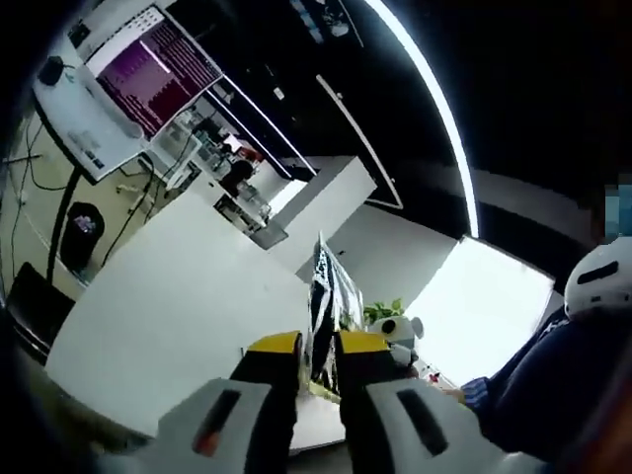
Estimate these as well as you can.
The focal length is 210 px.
From the viewpoint of this photo, the spot at pixel <385, 193> is 3.94 meters away.
In terms of distance to the camera, between the spot at pixel <269, 351> and the spot at pixel <225, 211> the larger belongs to the spot at pixel <225, 211>.
The depth at the spot at pixel <466, 326> is 1.93 meters.
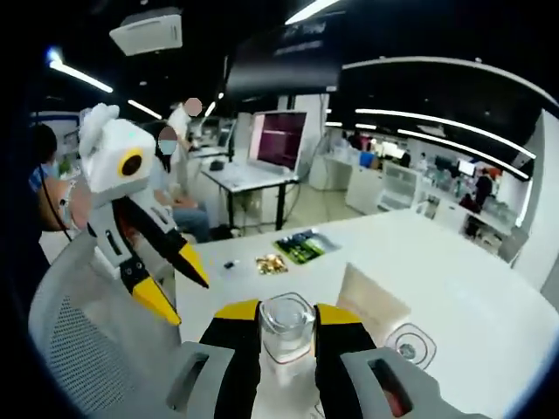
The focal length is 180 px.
From the viewpoint of this photo, the spot at pixel <212, 298> is 0.30 meters away.
In terms of distance to the camera, between the monitor located at <278, 140> and the round-topped bottle located at <410, 345> the larger belongs to the monitor.
The depth at the spot at pixel <339, 203> is 3.26 meters.
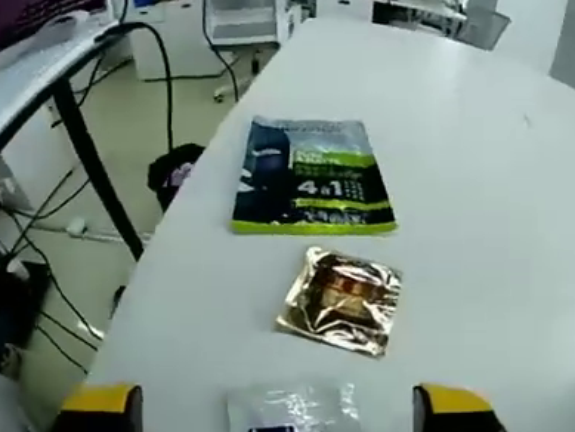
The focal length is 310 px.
From the viewpoint of this photo, the spot at pixel <473, 31> is 1.53 meters away.
In terms of distance to the camera, between the spot at pixel <19, 230> and the spot at pixel <120, 354> the larger belongs to the spot at pixel <19, 230>.
The depth at the spot at pixel <120, 188> is 1.45 meters.
